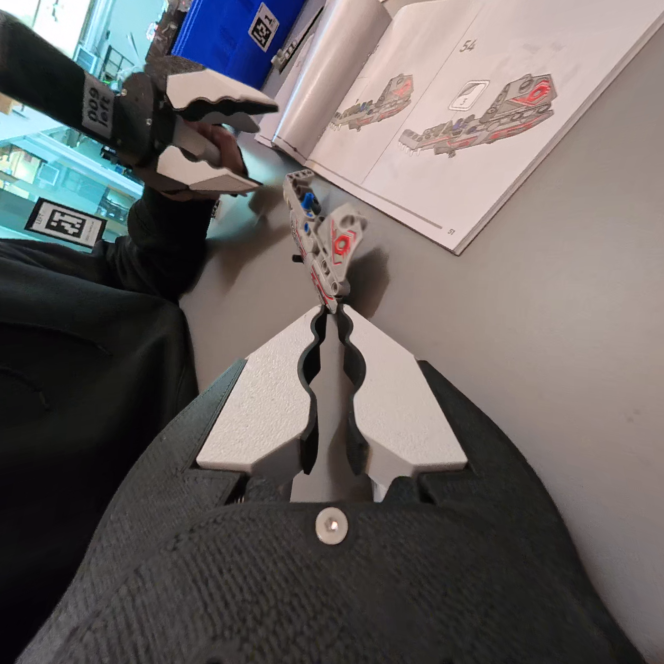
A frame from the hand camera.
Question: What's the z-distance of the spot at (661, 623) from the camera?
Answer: 6.6 centimetres

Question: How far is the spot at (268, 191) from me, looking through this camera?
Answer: 30.3 centimetres

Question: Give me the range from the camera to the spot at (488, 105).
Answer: 13.9 centimetres

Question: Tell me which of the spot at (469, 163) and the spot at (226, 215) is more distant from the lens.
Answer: the spot at (226, 215)

